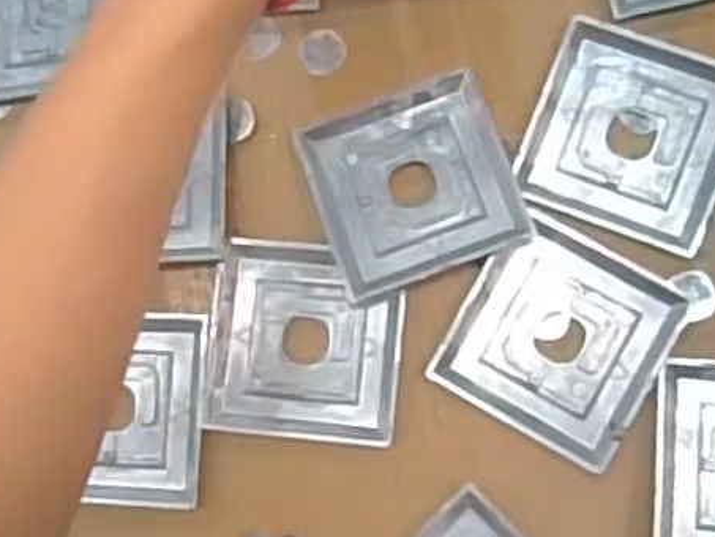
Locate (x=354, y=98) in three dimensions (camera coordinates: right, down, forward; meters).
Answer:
(-0.002, -0.082, 0.473)

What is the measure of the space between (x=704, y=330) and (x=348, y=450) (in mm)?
170

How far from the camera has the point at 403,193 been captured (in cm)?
45.5

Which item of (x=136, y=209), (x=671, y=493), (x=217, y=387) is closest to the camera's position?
(x=136, y=209)

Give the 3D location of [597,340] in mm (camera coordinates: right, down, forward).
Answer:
(108, 32, 436)

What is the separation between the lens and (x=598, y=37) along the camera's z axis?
453 mm

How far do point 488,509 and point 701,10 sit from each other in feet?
0.824

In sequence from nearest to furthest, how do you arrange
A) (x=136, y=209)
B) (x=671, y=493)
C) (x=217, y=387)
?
(x=136, y=209)
(x=671, y=493)
(x=217, y=387)

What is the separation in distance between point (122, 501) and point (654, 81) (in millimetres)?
312

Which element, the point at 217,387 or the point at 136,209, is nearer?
the point at 136,209

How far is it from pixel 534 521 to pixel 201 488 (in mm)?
153

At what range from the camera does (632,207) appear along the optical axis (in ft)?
1.451

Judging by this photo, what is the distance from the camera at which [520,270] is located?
1.467 feet

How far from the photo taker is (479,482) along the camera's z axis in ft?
1.440

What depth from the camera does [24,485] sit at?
0.279 metres

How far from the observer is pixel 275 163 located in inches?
18.66

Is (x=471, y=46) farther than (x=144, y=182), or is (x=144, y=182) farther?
(x=471, y=46)

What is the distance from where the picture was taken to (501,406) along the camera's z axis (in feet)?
1.447

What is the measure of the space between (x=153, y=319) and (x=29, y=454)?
18.7cm

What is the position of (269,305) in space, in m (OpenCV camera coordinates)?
(-0.042, 0.017, 0.462)

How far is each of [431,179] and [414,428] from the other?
115 millimetres

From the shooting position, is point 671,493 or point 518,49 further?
point 518,49

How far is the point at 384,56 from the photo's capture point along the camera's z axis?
0.475 m
